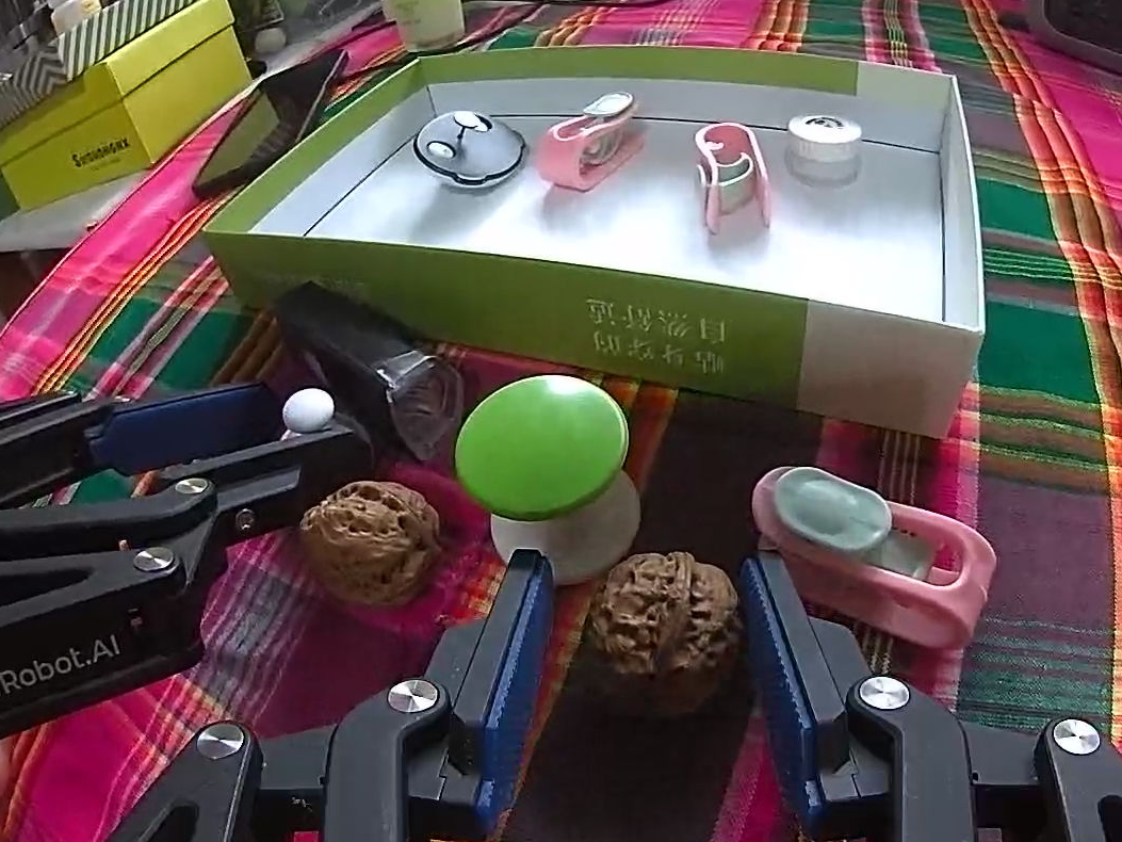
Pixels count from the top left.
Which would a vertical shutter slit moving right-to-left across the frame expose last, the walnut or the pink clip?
the walnut
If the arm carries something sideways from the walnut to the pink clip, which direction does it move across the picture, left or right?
right
